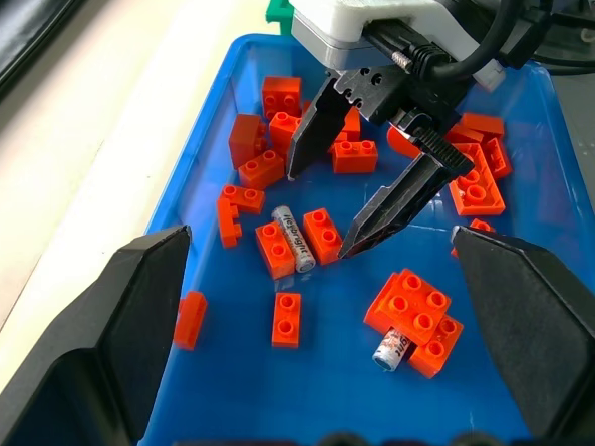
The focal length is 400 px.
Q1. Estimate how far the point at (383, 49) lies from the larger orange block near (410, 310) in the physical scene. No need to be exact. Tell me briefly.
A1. Straight line: 5 in.

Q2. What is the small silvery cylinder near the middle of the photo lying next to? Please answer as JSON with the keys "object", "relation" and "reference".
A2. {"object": "small silvery cylinder", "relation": "next to", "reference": "orange toy bricks"}

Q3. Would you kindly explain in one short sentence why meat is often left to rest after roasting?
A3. Resting lets the juices settle back through the meat so that fewer run out when it is cut.

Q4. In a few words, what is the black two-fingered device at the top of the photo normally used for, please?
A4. Gripping and picking up objects

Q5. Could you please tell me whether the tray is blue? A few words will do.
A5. Yes, it is blue.

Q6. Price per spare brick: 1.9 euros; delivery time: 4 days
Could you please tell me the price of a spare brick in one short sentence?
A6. A spare brick costs 1.9 euros.

